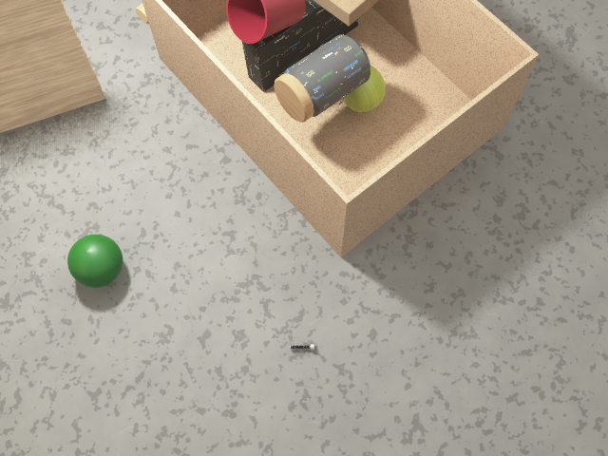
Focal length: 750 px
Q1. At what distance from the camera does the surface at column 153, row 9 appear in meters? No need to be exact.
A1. ~0.96 meters

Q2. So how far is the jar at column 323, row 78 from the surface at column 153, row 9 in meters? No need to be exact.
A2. ~0.24 meters

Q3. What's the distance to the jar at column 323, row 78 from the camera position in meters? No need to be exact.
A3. ~0.92 meters

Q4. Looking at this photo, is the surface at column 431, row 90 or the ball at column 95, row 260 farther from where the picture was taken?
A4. The surface at column 431, row 90

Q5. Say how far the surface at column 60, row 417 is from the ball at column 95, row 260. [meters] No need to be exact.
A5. ~0.19 meters

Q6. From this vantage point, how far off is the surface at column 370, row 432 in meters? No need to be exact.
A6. ~0.89 meters

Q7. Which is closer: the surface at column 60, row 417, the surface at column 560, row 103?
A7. The surface at column 60, row 417

